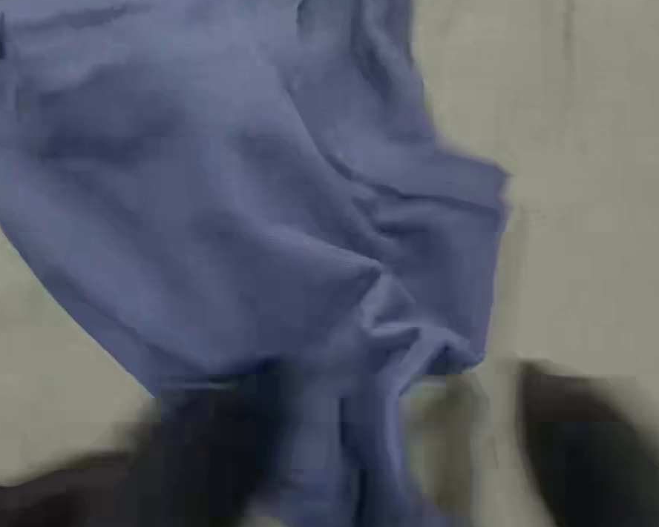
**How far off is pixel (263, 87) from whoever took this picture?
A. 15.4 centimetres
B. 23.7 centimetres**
A.

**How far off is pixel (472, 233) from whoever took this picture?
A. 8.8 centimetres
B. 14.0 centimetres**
B.

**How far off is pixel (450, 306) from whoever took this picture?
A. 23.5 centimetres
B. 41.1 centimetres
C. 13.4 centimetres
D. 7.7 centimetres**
C.

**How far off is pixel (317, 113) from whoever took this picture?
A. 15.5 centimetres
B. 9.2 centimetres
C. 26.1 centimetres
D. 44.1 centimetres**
A.

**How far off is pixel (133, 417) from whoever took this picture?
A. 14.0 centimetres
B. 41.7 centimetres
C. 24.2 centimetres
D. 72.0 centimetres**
A.

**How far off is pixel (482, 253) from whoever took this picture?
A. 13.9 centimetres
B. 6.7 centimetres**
A.

